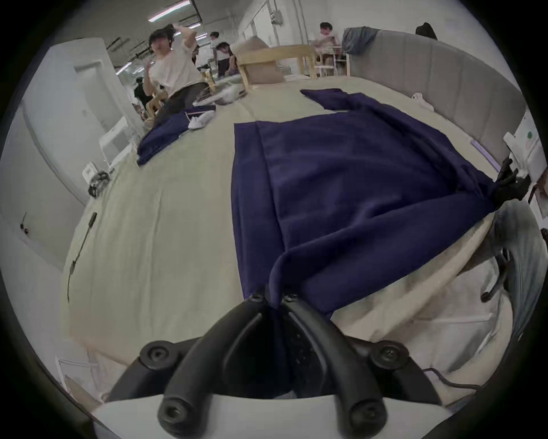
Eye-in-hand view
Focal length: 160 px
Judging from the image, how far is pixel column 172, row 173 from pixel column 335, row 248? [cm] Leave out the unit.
39.6
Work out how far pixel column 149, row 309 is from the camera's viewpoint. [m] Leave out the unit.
0.167
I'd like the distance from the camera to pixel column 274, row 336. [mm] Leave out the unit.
83
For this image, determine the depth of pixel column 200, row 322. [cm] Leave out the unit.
15.2
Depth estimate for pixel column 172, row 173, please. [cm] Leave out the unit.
34.4
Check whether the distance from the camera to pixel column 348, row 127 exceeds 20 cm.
Yes.
